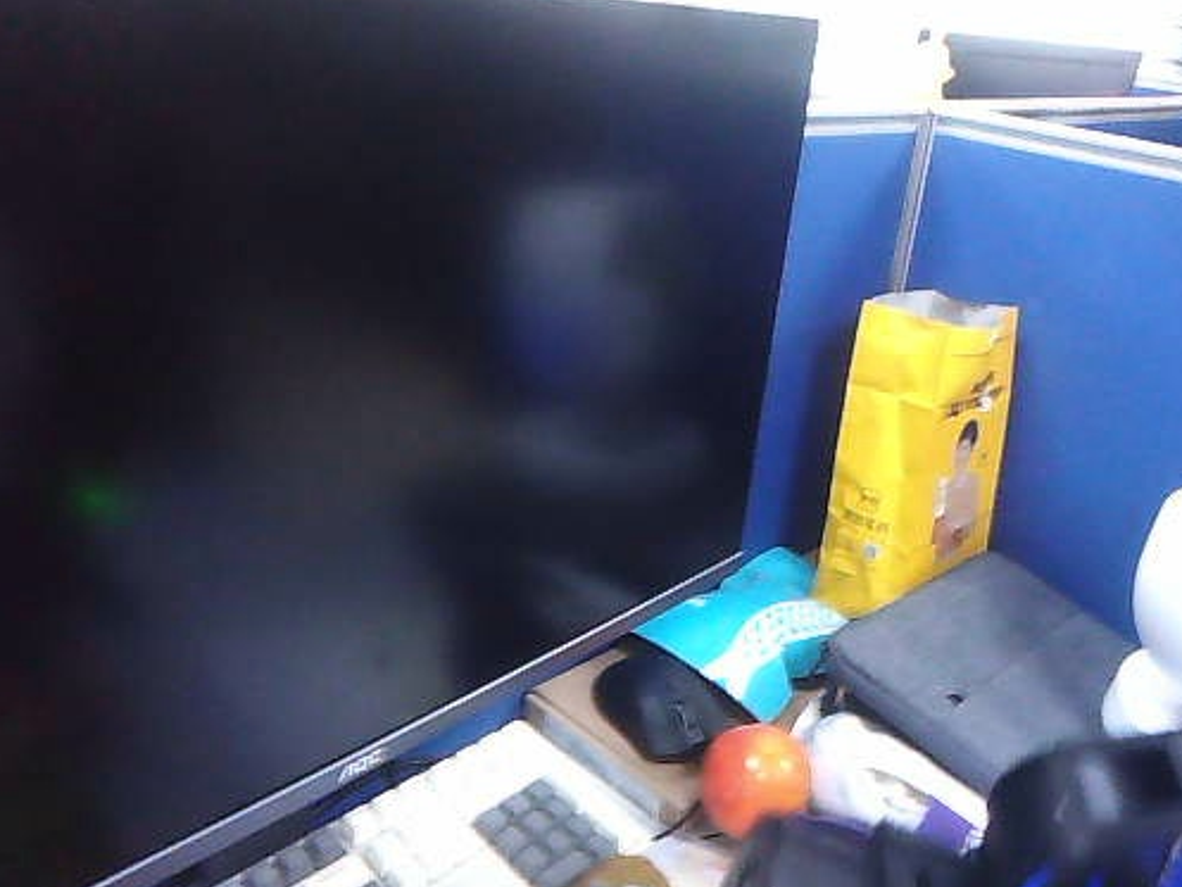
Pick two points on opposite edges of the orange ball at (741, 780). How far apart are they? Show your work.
Real size ≈ 7.5 cm
Endpoints: (702, 798), (804, 752)
Size in the image = √((804 - 702)² + (798 - 752)²) = 112 px
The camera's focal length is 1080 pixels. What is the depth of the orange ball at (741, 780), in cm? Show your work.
Depth = focal length × real size / size in the image = 1080 × 7.5 / 112 = 72.3 cm
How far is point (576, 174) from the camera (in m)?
0.493
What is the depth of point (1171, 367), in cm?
86.7
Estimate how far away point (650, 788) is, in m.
0.760
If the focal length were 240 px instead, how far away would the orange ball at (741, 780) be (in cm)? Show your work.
Depth = focal length × real size / size in the image = 240 × 7.5 / 112 = 16.1 cm
